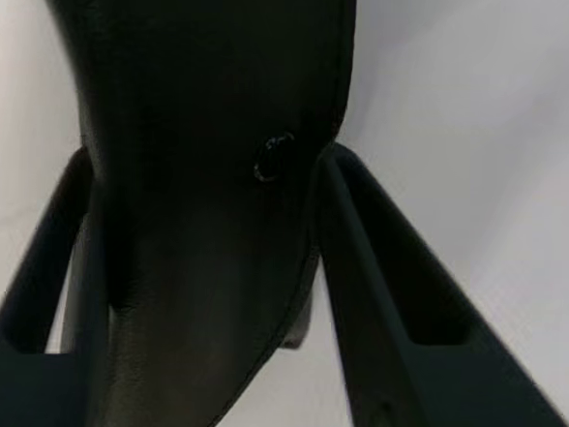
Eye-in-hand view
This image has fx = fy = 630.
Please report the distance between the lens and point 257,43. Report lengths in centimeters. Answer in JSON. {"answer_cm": 10.4}
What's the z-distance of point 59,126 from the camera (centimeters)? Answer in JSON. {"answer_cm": 14.3}
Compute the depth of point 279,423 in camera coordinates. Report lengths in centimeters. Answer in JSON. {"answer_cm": 21.1}
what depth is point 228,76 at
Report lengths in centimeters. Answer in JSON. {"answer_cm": 10.4}
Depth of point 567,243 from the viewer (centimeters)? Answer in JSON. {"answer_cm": 17.4}
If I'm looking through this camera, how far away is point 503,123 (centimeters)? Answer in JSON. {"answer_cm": 15.3}
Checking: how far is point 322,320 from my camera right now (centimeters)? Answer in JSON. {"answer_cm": 18.4}
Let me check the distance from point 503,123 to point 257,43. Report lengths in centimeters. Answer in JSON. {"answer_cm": 7.3}
